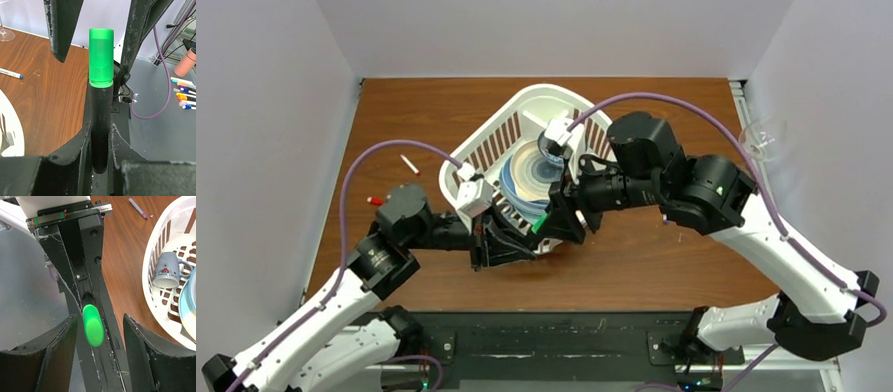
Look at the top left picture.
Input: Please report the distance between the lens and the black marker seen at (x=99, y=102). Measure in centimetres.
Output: In camera coordinates, the black marker seen at (x=99, y=102) has a depth of 10.6 cm.
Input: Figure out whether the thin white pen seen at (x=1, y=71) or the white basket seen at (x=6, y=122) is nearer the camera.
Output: In the comparison between the white basket seen at (x=6, y=122) and the thin white pen seen at (x=1, y=71), the closer to the camera is the white basket.
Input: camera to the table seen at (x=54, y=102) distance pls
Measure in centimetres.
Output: In camera coordinates, the table seen at (x=54, y=102) has a depth of 50.9 cm.
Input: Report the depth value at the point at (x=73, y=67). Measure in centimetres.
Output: The camera sees the point at (x=73, y=67) at a depth of 63.5 cm.
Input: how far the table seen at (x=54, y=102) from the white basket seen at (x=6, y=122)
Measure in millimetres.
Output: The table seen at (x=54, y=102) and the white basket seen at (x=6, y=122) are 203 mm apart.
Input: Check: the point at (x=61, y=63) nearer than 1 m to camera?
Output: yes
